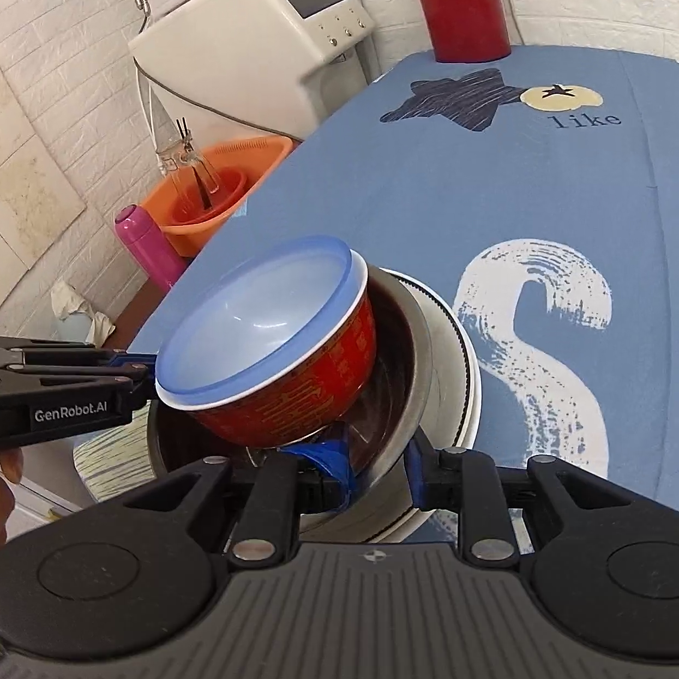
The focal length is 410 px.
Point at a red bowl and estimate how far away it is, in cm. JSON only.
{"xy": [320, 389], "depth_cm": 12.9}
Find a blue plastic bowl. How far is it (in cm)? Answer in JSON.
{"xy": [269, 312], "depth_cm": 17.3}
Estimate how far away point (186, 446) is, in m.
0.165
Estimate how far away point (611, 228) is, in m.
0.261
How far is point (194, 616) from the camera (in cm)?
3.9
